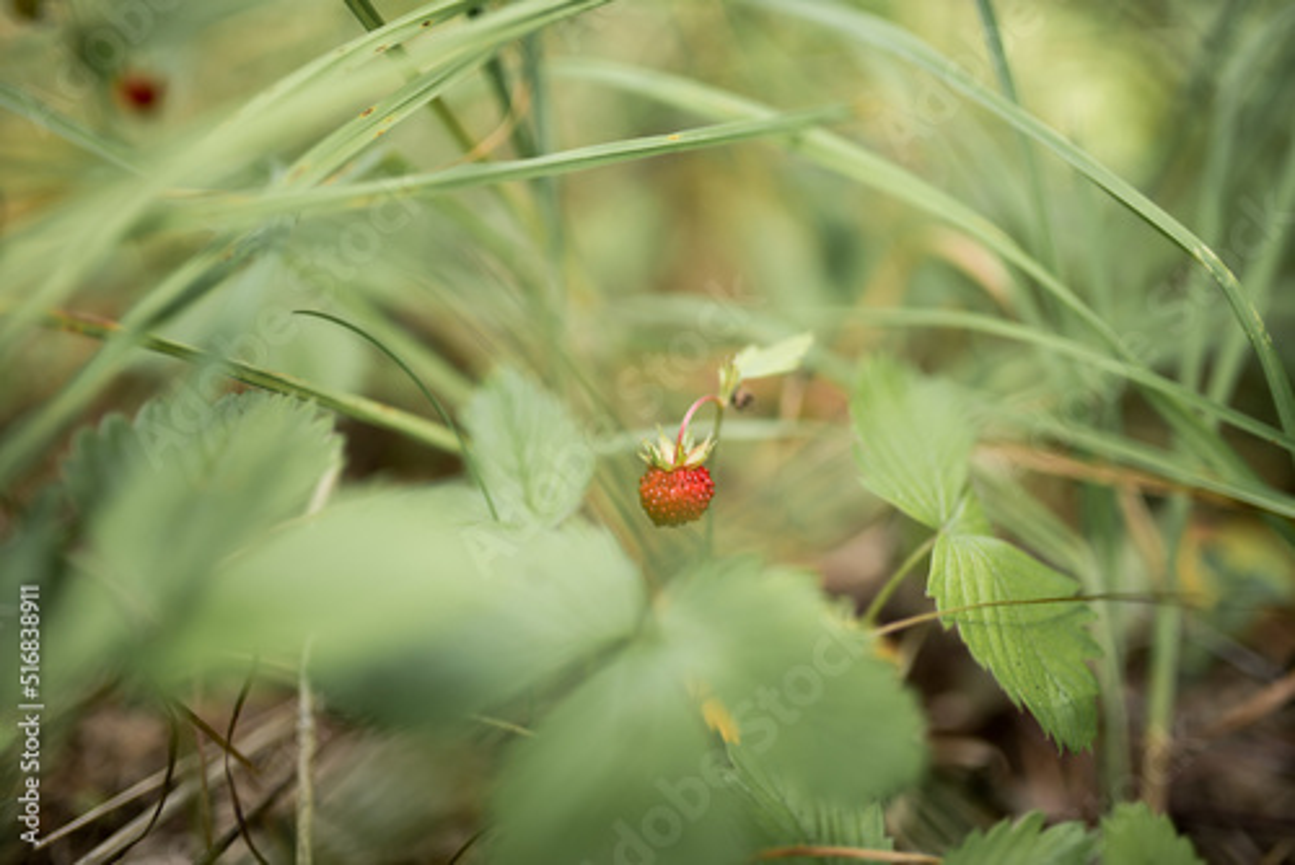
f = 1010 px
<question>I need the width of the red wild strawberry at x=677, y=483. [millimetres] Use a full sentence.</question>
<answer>To fit around the red wild strawberry at x=677, y=483, the fingers should spread 11 millimetres.</answer>
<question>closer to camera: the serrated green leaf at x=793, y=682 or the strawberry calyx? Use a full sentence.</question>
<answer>Of the serrated green leaf at x=793, y=682 and the strawberry calyx, the lower depth value goes to the serrated green leaf.</answer>
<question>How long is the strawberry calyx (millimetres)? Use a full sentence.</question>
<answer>The longest visible dimension of the strawberry calyx is 11 millimetres.</answer>
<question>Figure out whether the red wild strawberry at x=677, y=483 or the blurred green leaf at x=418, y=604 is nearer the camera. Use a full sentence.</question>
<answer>Between the blurred green leaf at x=418, y=604 and the red wild strawberry at x=677, y=483, the one that comes first in depth is the blurred green leaf.</answer>
